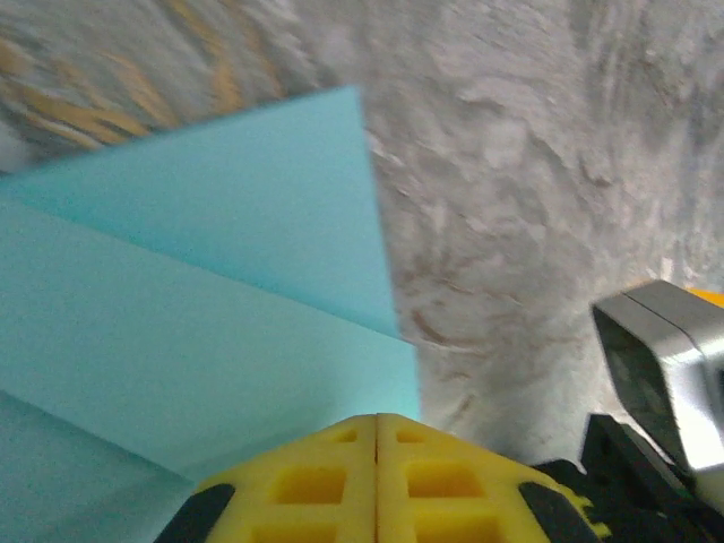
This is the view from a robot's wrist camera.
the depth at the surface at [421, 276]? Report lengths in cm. 12.5
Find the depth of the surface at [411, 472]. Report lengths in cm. 7.0
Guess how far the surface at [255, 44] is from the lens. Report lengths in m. 0.079
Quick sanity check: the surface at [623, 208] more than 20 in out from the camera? nope
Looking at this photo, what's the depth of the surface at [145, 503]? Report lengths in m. 0.083
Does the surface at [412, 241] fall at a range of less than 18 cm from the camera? yep
